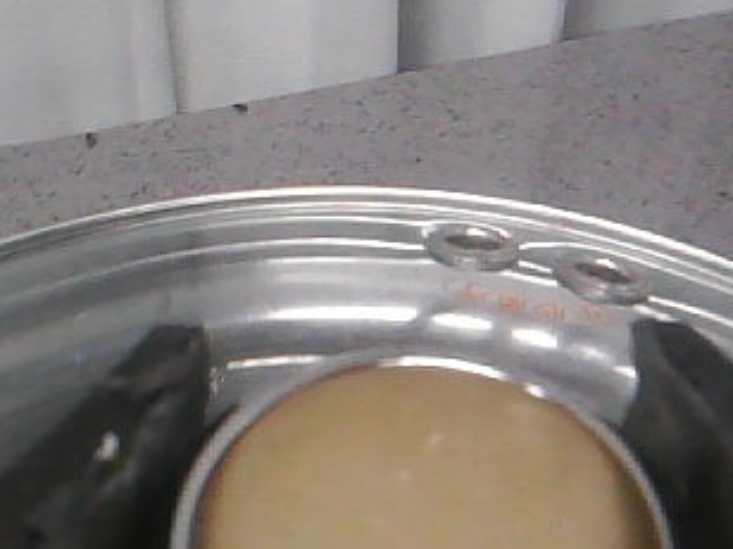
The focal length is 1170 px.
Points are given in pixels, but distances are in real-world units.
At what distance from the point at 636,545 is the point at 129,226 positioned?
130 millimetres

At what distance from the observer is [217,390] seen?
0.20 metres

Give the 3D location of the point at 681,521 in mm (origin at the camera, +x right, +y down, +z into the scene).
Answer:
(26, 20, 101)

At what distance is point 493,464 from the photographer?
9.7 centimetres

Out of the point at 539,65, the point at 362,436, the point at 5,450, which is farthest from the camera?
the point at 539,65

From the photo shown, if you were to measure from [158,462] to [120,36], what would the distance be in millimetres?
396

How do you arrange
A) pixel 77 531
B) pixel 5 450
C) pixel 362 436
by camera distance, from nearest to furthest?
pixel 77 531
pixel 362 436
pixel 5 450

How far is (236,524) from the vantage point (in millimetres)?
93

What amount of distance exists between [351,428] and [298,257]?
4.41 inches

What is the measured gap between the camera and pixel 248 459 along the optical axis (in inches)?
3.84

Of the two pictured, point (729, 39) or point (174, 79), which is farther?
point (729, 39)

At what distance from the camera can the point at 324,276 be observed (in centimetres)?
21.1

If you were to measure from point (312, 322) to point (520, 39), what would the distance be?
389 mm

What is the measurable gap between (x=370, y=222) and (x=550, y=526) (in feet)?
0.41

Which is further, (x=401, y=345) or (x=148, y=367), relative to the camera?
(x=401, y=345)

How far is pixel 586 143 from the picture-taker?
48.8 centimetres

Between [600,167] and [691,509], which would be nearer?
[691,509]

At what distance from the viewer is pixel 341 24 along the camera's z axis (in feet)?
1.67

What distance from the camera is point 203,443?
0.364 feet

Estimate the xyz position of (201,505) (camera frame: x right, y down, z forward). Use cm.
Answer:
(-1.3, 1.7, 9.4)

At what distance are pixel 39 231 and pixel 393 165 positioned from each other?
27.5cm

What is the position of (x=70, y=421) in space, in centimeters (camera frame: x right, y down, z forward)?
(-2.3, 1.1, 9.3)

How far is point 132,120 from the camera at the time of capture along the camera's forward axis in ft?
1.62
